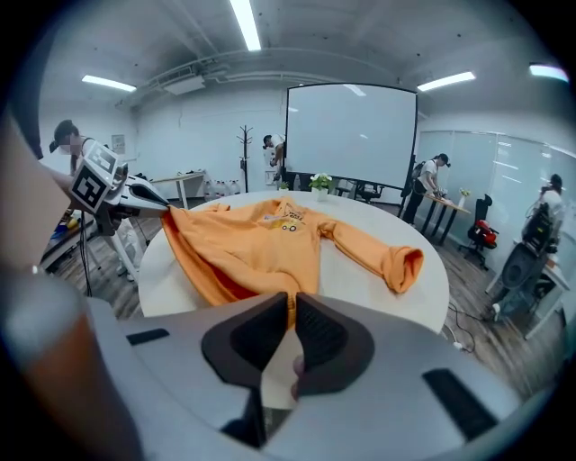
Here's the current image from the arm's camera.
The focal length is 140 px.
[request] Depth estimate for point (211, 164), please. I need it in m. Format: JSON
[reply] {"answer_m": 2.79}
[request] how far away is point (377, 258) from the camera in this shot
I need it in m. Format: JSON
[reply] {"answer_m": 0.26}
[request] Need the farther of point (316, 111) and point (184, 169) from the camera. Format: JSON
[reply] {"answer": "point (184, 169)"}
[request] Is point (382, 195) or is point (418, 227) the farther one from the camera? Format: JSON
[reply] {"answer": "point (382, 195)"}
[request] Looking at this photo, what's the depth of point (181, 203) in m? Format: JSON
[reply] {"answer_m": 2.90}
[request] Length of the straight line joining point (316, 111) and point (181, 203) in m? Format: JSON
[reply] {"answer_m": 3.65}
